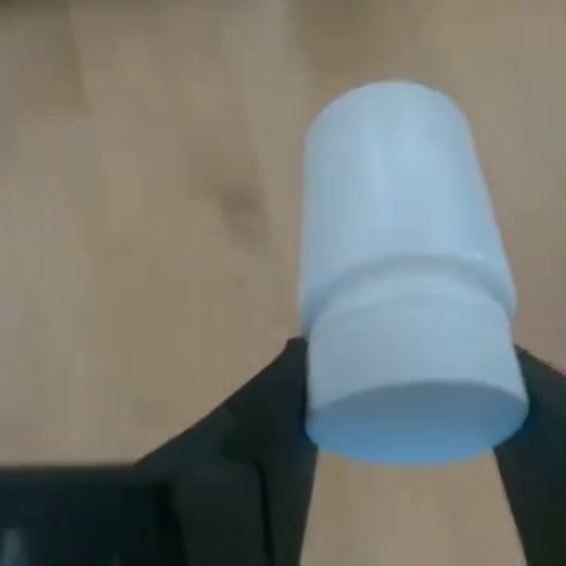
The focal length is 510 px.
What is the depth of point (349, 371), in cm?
7.4
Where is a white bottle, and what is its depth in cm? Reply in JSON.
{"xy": [403, 337], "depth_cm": 7.4}
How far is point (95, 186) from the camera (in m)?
0.301
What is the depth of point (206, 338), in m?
0.281
